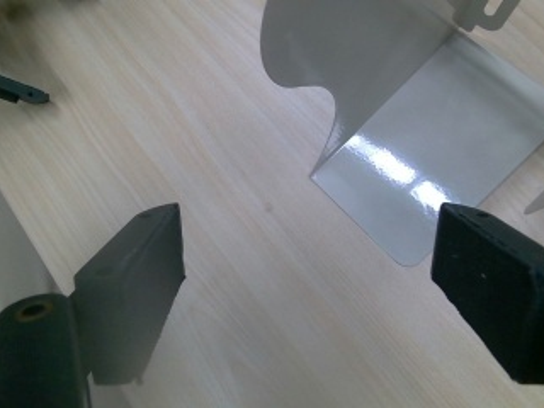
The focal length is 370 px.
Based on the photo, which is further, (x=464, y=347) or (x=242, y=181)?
(x=242, y=181)

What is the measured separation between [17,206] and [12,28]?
0.15 metres

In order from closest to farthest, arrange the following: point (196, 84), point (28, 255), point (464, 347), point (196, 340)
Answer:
point (464, 347) < point (196, 340) < point (196, 84) < point (28, 255)

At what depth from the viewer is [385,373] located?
212 millimetres

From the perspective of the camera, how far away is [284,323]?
22.6 centimetres

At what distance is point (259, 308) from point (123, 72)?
0.20m

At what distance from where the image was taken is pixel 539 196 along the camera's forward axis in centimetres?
21.1

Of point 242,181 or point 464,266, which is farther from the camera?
point 242,181

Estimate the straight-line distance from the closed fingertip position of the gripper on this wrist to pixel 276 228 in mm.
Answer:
126

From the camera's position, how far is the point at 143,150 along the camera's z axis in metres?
0.27

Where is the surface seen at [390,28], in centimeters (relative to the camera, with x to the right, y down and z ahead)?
(5.1, -7.5, 15.6)

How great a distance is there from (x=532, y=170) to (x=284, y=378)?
192mm

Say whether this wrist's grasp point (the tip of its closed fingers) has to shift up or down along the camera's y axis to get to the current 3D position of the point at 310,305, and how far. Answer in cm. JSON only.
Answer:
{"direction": "down", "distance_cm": 5.4}

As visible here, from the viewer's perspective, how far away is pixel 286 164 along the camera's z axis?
0.799 ft

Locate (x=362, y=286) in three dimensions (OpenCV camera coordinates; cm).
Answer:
(5.5, 5.0, 22.1)

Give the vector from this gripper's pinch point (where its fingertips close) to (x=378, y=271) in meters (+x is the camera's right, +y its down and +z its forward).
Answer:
(0.054, 0.032, 0.109)

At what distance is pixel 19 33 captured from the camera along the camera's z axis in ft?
0.99

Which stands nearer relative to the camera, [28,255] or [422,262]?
[422,262]

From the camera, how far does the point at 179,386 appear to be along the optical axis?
0.761ft

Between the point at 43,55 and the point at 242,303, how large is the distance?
253 millimetres

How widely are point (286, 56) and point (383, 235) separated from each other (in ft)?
0.46

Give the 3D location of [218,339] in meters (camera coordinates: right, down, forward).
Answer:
(-0.034, 0.085, 0.233)

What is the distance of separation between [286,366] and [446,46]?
224 millimetres

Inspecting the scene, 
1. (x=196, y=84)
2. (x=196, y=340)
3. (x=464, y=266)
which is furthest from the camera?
(x=196, y=84)

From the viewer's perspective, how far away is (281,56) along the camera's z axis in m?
0.12

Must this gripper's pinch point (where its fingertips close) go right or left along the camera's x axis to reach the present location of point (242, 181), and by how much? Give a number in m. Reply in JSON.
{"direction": "left", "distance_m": 0.030}

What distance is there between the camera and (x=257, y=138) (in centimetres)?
25.0
